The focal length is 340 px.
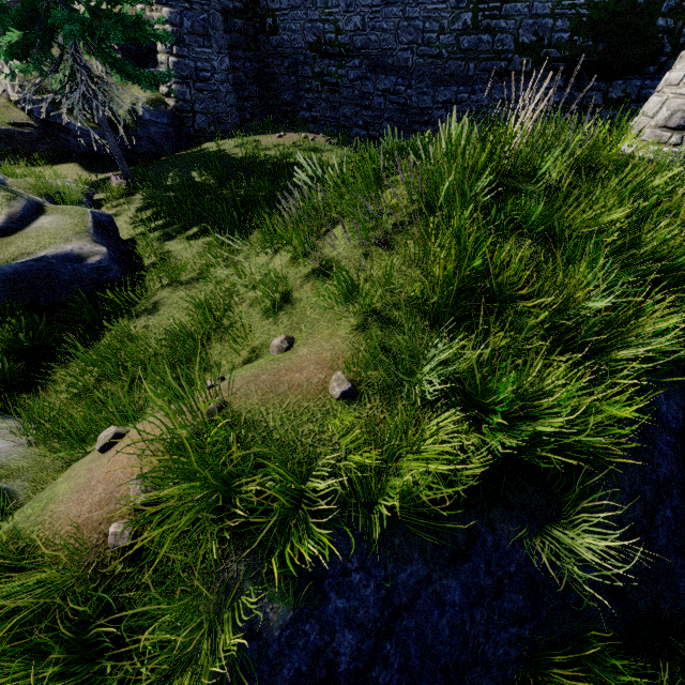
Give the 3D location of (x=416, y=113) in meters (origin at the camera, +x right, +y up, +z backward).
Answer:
(3.43, 10.54, -15.80)

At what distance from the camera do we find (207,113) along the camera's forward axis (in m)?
16.4

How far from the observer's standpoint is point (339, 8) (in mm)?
15539

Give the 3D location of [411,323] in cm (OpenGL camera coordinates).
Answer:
(79, 21, -390)

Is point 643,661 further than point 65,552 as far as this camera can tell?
Yes

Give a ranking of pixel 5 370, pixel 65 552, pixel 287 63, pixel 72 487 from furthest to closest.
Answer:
pixel 287 63 > pixel 5 370 > pixel 72 487 > pixel 65 552

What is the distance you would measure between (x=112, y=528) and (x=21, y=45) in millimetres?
13384

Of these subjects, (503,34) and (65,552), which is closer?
(65,552)

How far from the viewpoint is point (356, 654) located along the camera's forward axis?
9.16 ft

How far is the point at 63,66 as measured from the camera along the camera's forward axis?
10188mm

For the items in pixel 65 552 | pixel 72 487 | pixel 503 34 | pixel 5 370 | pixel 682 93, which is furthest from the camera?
pixel 503 34

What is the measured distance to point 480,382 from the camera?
3332 mm

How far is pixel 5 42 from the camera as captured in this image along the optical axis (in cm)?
889

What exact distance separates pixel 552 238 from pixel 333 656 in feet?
16.3

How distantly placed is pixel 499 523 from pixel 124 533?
320 centimetres

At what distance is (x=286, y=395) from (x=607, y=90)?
55.3 ft

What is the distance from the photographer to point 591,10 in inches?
467

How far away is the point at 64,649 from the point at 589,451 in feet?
14.7

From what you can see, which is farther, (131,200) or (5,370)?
(131,200)

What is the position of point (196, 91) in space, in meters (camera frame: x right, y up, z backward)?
(-6.75, 11.59, -15.82)

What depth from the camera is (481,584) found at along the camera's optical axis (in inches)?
124

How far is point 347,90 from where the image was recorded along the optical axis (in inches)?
658

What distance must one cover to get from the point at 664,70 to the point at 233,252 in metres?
16.0
